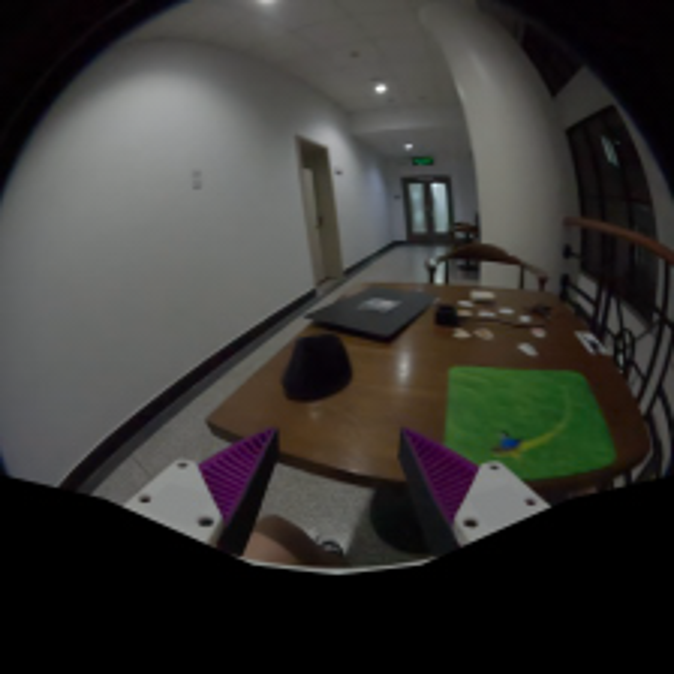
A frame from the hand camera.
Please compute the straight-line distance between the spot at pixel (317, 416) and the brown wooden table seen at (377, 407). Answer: 7.8 cm
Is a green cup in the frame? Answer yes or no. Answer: No
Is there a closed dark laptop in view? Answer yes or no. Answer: Yes
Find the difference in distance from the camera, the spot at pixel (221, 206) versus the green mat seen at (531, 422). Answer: 141.5 cm
